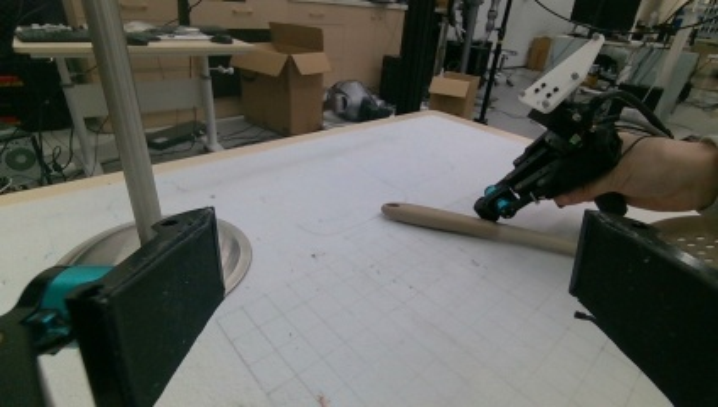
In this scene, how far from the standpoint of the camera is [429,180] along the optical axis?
0.499 meters

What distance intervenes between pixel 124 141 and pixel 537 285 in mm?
344

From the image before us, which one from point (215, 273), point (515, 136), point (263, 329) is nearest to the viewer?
point (215, 273)

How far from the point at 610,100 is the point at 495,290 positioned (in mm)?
193

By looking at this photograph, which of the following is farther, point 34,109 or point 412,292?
point 34,109

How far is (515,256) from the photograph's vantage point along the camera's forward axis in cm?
35.6

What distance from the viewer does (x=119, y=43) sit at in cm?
22.6

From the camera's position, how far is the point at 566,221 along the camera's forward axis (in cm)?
42.9

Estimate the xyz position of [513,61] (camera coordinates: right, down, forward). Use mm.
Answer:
(1901, -1741, 4499)

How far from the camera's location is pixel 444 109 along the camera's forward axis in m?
2.738

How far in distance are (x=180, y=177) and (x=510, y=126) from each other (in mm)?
3085

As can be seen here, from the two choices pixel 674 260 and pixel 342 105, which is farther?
pixel 342 105

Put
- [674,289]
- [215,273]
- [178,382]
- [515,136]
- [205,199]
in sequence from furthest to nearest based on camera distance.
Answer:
[515,136]
[205,199]
[178,382]
[215,273]
[674,289]

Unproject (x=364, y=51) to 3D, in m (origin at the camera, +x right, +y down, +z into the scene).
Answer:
(0.050, -1.354, 3.274)

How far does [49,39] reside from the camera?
130.1cm

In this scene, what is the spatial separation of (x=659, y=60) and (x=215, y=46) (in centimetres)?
368.6

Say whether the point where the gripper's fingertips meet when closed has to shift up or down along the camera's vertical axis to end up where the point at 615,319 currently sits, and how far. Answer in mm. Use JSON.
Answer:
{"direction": "down", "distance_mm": 17}

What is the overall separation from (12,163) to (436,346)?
1.710m

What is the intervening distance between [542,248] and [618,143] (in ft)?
0.386

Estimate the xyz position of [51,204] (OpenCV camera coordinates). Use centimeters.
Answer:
(-31.6, 0.1, 37.4)

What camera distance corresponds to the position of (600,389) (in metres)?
0.233

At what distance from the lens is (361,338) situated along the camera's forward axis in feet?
0.835

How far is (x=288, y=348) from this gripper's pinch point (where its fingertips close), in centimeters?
16.6

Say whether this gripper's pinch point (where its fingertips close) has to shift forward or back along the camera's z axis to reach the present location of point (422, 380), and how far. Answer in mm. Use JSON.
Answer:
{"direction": "forward", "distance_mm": 116}

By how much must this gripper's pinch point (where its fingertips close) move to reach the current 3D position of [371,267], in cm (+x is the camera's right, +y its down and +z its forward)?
(0.1, 4.8, 21.1)

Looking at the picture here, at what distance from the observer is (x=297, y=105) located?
2297 mm
